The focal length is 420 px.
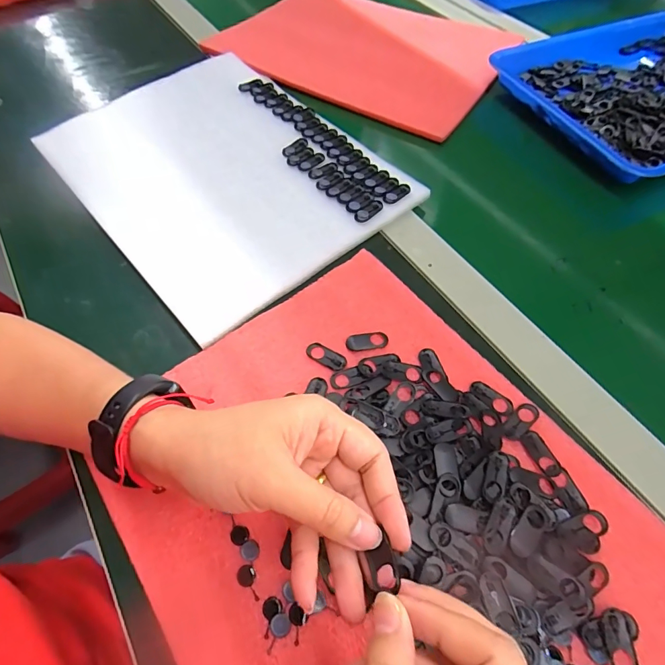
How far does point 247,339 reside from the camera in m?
0.329

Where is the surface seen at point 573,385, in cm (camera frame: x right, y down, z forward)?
(18.1, 4.0, 31.8)

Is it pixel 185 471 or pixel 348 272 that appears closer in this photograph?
pixel 185 471

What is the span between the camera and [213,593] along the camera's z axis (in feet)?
0.783

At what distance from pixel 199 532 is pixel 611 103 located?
0.600 m

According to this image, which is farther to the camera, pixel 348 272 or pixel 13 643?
pixel 348 272

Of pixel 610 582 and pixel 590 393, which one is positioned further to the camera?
pixel 590 393

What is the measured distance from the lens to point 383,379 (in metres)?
0.303

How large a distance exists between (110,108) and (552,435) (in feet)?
1.783

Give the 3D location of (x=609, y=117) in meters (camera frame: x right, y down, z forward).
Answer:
(0.306, -0.237, 0.467)

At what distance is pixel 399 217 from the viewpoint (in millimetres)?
395

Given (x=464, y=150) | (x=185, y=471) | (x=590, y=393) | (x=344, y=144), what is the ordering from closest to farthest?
(x=185, y=471), (x=590, y=393), (x=344, y=144), (x=464, y=150)

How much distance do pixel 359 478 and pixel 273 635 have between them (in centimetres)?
9.8

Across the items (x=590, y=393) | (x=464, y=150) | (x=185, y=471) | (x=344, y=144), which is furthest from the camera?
(x=464, y=150)

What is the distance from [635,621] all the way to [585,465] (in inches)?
3.26

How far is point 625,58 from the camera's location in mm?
576

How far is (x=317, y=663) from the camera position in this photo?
0.224 m

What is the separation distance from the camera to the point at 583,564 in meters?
0.240

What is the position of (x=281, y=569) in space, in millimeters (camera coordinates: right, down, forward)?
(-29, 137, 245)

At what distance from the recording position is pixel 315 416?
210 mm

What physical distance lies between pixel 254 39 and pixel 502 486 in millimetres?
649

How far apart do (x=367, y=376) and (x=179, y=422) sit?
0.140 meters

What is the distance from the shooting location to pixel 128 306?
0.356m
